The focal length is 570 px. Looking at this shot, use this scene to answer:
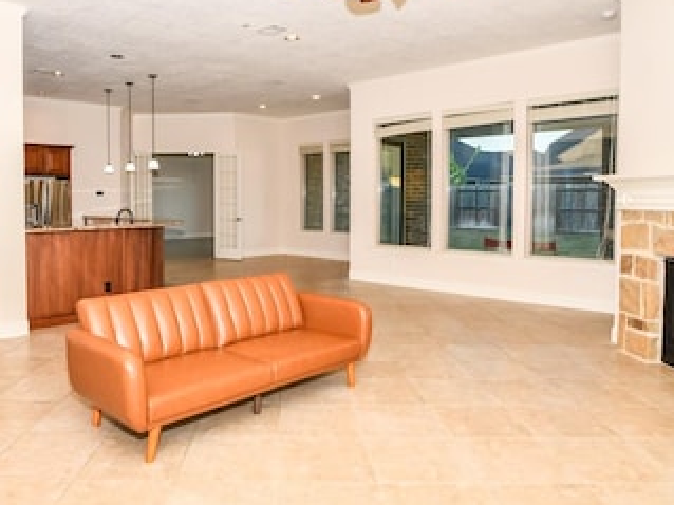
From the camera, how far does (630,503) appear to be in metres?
2.82

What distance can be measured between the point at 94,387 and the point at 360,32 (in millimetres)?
4945

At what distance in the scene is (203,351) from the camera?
3679 millimetres

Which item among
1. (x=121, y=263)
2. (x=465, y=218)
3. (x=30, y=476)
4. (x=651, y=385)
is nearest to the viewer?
(x=30, y=476)

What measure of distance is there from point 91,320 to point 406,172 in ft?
21.4

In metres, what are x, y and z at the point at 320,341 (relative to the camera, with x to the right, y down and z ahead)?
(-0.14, 0.61, 4.01)

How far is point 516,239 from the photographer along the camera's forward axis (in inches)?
305

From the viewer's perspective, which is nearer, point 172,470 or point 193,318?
point 172,470

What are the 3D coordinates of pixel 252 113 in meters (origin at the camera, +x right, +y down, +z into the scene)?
(-1.84, -2.98, 11.80)

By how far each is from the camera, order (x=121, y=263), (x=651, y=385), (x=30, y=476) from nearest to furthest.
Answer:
(x=30, y=476)
(x=651, y=385)
(x=121, y=263)

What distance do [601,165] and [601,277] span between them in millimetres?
1319

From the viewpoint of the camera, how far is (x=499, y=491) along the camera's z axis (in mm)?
2881

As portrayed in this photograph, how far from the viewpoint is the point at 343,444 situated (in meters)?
3.30

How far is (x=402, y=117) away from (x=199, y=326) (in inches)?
233

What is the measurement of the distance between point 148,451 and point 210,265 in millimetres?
8312

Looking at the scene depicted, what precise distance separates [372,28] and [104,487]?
17.4ft

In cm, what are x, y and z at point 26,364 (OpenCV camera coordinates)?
(-259, 93, 451)

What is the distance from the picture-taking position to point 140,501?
2.60 metres

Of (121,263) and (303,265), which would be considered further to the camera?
(303,265)

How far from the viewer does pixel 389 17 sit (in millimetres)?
5925

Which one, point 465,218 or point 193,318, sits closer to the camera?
point 193,318

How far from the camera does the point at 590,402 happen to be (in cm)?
413

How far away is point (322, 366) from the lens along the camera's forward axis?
3.86 metres
